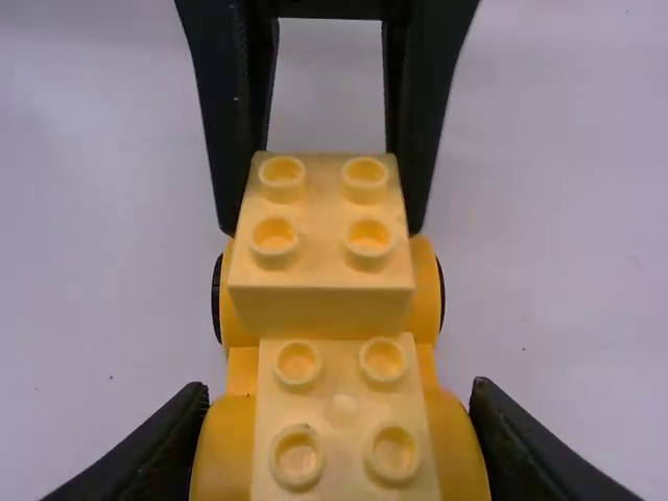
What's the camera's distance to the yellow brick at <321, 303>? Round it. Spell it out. Three inches
